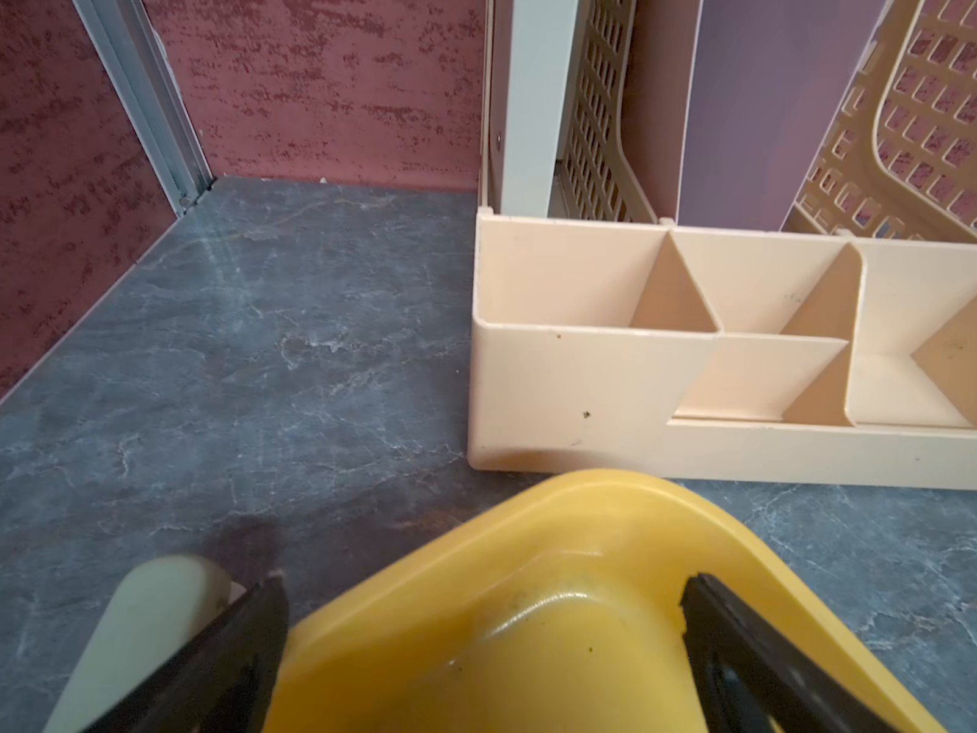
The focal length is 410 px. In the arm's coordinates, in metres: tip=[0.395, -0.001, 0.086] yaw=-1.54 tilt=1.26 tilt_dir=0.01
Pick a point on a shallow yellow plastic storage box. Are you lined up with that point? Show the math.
Shallow yellow plastic storage box: pixel (518, 627)
Where the gripper would land if it went straight down: (472, 671)
Gap right in the image ≈ 0.017 m
Gap up in the image ≈ 0.012 m
Image right, in the arm's axes = (cos(yaw), sin(yaw)) = (cos(-1.54), sin(-1.54)) = (0.031, -1.000)
Image up, in the arm's axes = (-sin(yaw), cos(yaw)) = (1.000, 0.031)
Move = gap right × image right + gap up × image up = 0.017 × (0.031, -1.000) + 0.012 × (1.000, 0.031) = (0.013, -0.017) m
New position = tip + move = (0.395, -0.001) + (0.013, -0.017) = (0.408, -0.018) m
Length of the move = √(0.013² + (-0.017)²) = 0.021 m
Lined up (within 0.02 m)? 0.021 ≥ 0.02, so no
